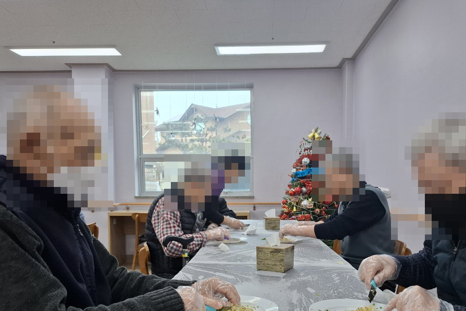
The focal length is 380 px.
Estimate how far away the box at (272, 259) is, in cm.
146.4
